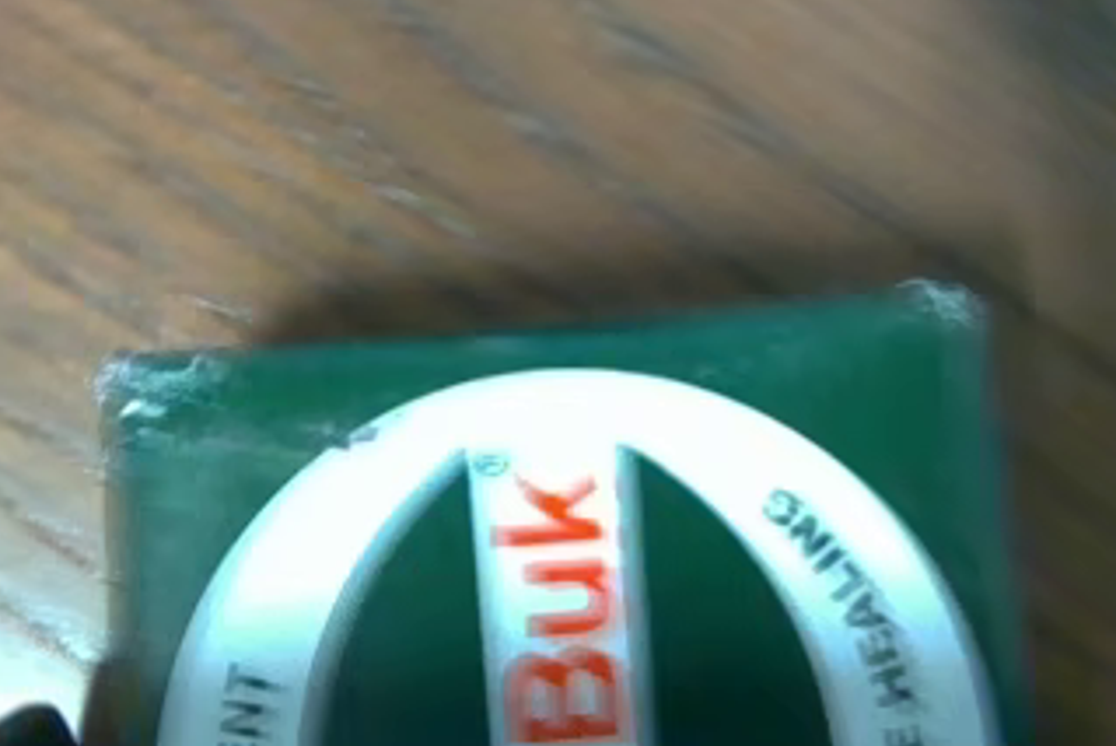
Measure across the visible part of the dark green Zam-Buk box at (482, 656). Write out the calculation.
Real size ≈ 6.6 cm
Opposite edges: (120, 670), (1015, 637)
Apparent size = √((1015 - 120)² + (670 - 637)²) = 896 px
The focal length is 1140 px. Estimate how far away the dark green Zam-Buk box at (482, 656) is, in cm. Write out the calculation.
Depth = focal length × real size / apparent size = 1140 × 6.6 / 896 = 8.4 cm
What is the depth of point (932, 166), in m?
0.108
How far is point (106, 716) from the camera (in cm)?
10.0
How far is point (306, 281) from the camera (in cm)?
10.4
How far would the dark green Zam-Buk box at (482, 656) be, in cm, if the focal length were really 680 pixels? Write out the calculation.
Depth = focal length × real size / apparent size = 680 × 6.6 / 896 = 5.0 cm
